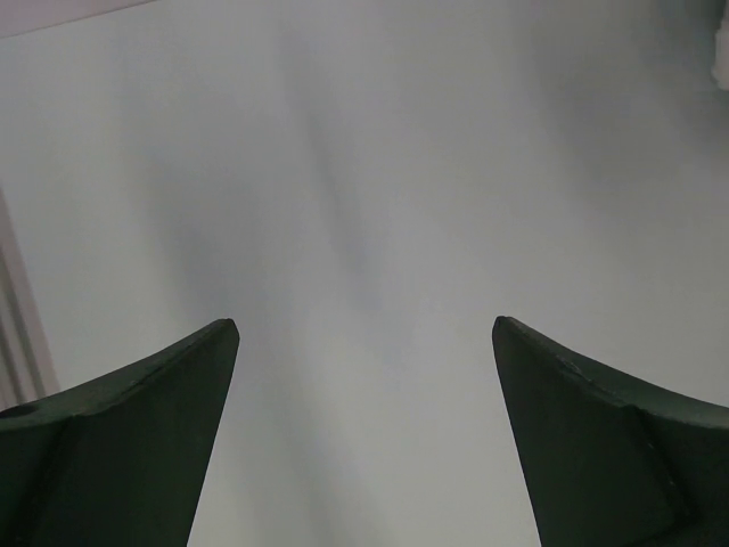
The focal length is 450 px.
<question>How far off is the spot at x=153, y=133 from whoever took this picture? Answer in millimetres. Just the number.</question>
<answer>394</answer>
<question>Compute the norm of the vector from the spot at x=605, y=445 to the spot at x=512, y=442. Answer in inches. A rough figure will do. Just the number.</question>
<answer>14</answer>
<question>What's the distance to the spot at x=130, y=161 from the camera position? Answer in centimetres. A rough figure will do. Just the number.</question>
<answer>39</answer>
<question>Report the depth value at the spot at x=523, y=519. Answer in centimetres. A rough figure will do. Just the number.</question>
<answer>40</answer>
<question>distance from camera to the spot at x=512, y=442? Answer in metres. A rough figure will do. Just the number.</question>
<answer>0.40</answer>
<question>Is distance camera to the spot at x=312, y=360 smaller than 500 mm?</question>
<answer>Yes</answer>
